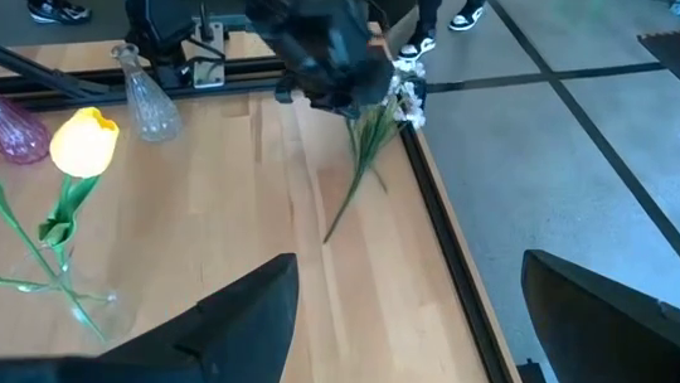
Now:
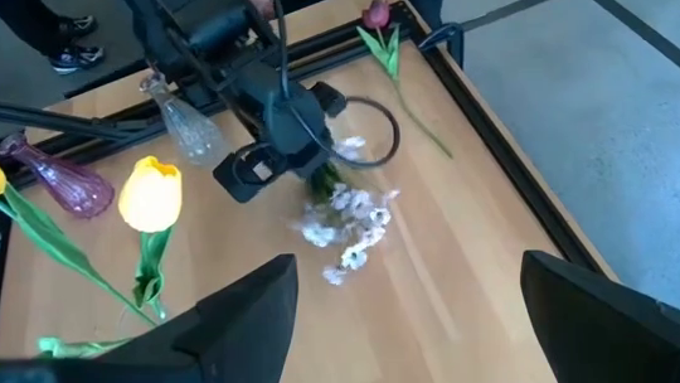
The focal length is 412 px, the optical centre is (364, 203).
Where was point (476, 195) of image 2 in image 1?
[399, 231]
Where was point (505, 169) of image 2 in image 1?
[430, 214]
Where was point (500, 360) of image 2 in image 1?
out of view
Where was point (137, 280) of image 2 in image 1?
[48, 220]
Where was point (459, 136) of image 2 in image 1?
[398, 176]
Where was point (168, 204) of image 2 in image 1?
[98, 155]
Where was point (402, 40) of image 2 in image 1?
hidden
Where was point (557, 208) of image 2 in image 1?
[465, 258]
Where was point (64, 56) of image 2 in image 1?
[45, 5]
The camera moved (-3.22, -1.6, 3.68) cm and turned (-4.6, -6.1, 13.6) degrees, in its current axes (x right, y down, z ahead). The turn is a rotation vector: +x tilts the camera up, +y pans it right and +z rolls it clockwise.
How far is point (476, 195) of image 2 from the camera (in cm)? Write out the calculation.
Match in image 1: (399, 231)
Lens distortion: small
With the camera's turn undone = (399, 231) rotated by (4.6, 6.1, -13.6) degrees = (445, 184)
Shift in x = 445 − 476 = -31 px
Pixels from centre = 445 − 364 = 81 px
Depth = (focal length × move right − pixels from centre × move ahead) / shift = (412 × (-3.22) − 81 × 3.68) / (-31) = (-1326.64 − 298.08) / (-31) = -1624.72 / (-31) = 52.4 cm
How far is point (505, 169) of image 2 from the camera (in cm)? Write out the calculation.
Match in image 1: (430, 214)
Lens distortion: small
With the camera's turn undone = (430, 214) rotated by (4.6, 6.1, -13.6) degrees = (473, 160)
Shift in x = 473 − 505 = -32 px
Pixels from centre = 473 − 364 = 109 px
Depth = (focal length × move right − pixels from centre × move ahead) / shift = (412 × (-3.22) − 109 × 3.68) / (-32) = (-1326.64 − 401.12) / (-32) = -1727.76 / (-32) = 54.0 cm
